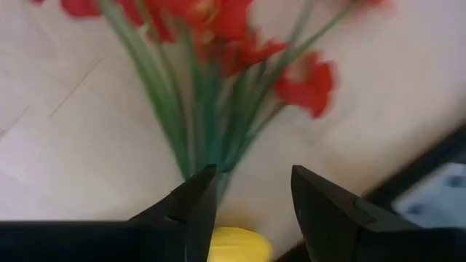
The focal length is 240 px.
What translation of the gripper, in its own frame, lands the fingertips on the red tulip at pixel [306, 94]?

right: 3.7 centimetres, up: 2.6 centimetres, forward: 5.6 centimetres

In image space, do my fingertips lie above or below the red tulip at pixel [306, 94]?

below

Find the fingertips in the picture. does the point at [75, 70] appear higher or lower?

higher

